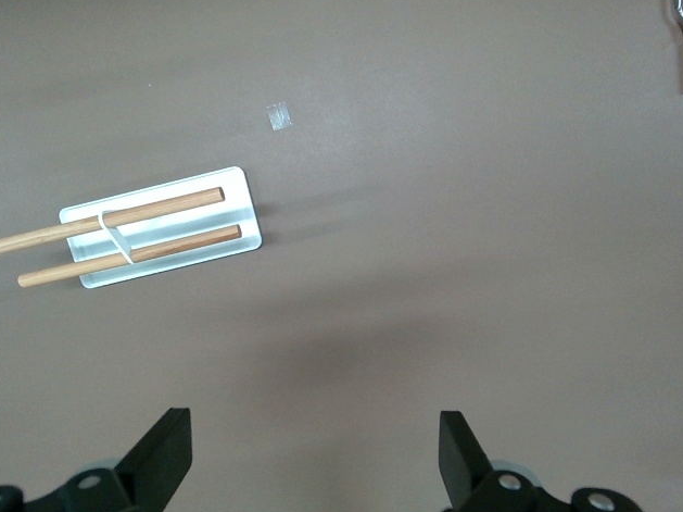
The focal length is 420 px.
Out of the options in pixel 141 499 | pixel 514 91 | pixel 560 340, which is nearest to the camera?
pixel 141 499

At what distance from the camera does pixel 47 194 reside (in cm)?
53.2

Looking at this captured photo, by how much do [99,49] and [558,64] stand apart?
0.561 m

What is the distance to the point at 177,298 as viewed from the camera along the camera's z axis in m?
0.553

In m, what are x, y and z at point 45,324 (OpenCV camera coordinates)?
(-0.394, 0.091, 0.556)

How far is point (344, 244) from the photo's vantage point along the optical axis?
0.545 m

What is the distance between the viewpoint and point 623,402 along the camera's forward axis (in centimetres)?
58.0

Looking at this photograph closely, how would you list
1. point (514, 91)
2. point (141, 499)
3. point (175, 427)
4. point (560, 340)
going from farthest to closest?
point (560, 340)
point (514, 91)
point (175, 427)
point (141, 499)

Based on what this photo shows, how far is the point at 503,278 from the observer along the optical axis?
21.79 inches

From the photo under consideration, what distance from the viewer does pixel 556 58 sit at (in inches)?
20.22

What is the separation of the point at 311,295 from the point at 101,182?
0.302m

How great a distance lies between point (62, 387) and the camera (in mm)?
569

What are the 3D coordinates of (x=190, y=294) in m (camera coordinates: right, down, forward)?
(-0.198, 0.050, 0.552)

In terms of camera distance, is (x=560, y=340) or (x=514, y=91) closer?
(x=514, y=91)

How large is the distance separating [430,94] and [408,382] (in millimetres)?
376

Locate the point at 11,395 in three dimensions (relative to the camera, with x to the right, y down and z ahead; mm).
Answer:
(-449, 189, 569)

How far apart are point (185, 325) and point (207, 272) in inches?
3.13

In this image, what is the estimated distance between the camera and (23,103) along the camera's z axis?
516 mm

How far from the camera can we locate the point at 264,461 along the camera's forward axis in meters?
0.589

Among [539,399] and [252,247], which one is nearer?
[252,247]

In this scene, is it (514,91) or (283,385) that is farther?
(283,385)

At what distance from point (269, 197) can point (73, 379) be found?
1.205 feet

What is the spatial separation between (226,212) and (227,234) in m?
0.100
